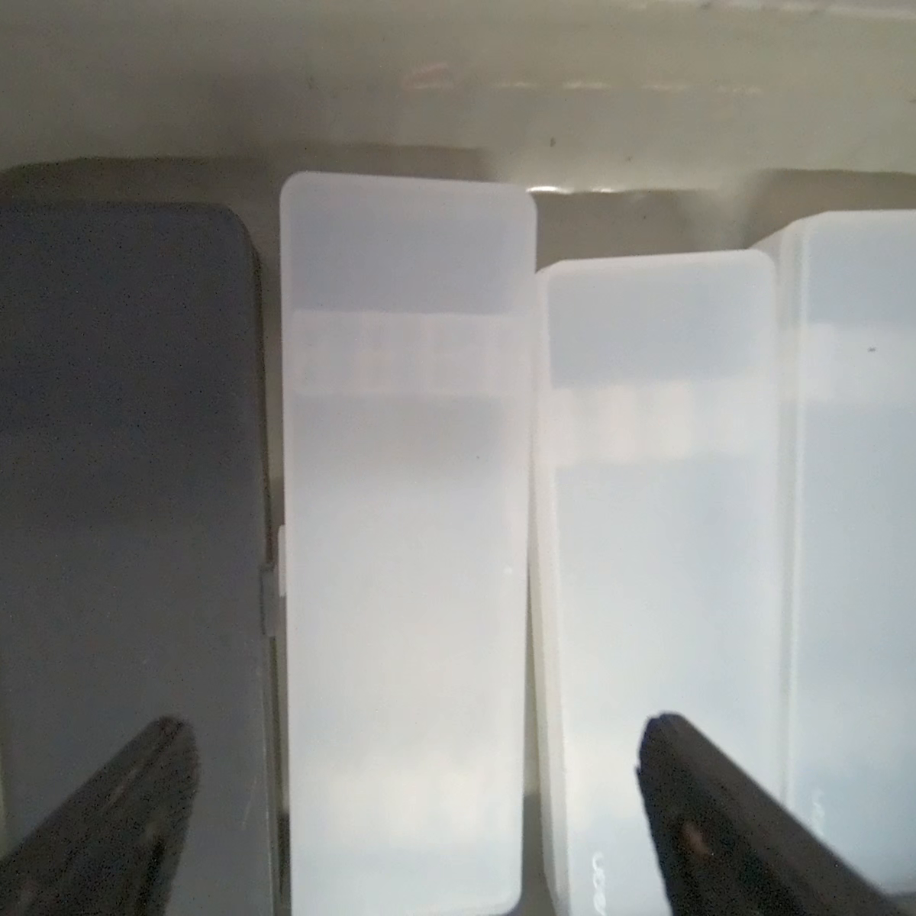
* **wrist image vertical delta from the gripper's centerline to the dark grey pencil case at (116, 435):** 3 centimeters up.
* **hand lateral shift for the dark grey pencil case at (116, 435):** 7 centimeters to the left.
* **the dark grey pencil case at (116, 435) approach depth from the fingertips:** 6 centimeters.
